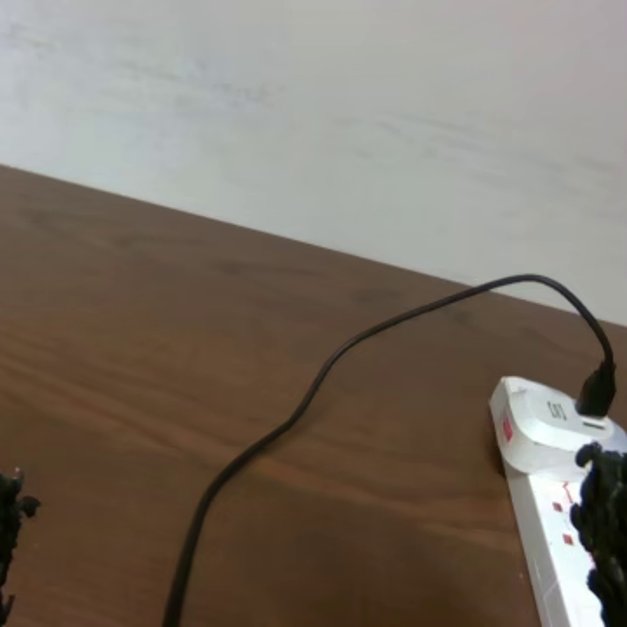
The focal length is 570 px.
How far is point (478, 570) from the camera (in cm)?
29.1
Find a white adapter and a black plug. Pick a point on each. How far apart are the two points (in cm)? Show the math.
White adapter: pixel (542, 432), depth ~ 32.1 cm
Black plug: pixel (596, 394), depth ~ 33.2 cm
Gap in the image plane ~ 4.2 cm
Depth gap = 33.2 - 32.1 = 1.1 cm
Total distance = sqrt(gap in the image plane**2 + depth gap**2) = sqrt(4.2**2 + 1.1**2) = 4.3 cm
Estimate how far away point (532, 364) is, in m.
0.475
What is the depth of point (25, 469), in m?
0.299
